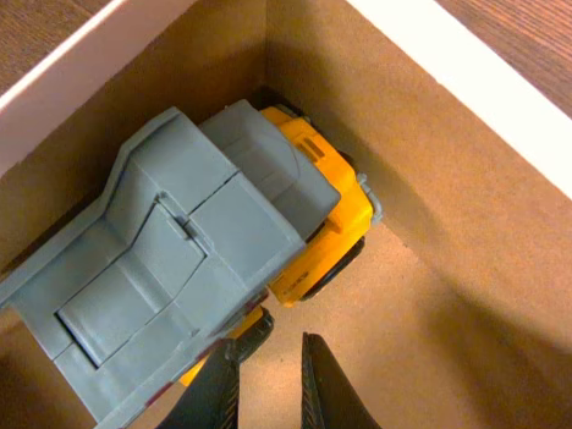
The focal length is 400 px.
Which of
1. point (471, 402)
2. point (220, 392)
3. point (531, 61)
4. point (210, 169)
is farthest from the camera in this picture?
point (531, 61)

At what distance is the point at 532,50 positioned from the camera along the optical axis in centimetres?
19.3

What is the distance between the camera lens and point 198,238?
0.091 m

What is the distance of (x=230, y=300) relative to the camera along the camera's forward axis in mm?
90

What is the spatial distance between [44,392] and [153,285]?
9.4 centimetres

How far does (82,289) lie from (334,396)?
0.222 feet

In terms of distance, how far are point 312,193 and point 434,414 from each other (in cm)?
11.5

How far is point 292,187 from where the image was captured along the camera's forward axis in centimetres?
10.1

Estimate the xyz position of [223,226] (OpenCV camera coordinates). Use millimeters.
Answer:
(-14, 3, 90)

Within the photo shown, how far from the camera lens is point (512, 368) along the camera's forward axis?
0.536 feet

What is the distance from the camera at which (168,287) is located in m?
0.096

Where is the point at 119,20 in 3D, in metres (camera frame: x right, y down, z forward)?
(-0.031, -0.036, 0.072)

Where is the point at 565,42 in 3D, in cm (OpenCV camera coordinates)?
(13.1, -8.1, 19.5)

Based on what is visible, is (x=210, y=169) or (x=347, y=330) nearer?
(x=210, y=169)

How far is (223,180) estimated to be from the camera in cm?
9.1

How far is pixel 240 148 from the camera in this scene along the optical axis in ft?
0.331

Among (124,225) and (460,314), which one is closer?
(124,225)

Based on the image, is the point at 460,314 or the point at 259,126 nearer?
the point at 259,126

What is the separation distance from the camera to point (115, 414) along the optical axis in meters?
0.093

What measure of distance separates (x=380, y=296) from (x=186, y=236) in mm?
100

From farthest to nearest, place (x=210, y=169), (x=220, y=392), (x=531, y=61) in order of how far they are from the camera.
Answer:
(x=531, y=61), (x=210, y=169), (x=220, y=392)

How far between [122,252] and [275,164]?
0.045 m

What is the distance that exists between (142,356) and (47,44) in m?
0.157
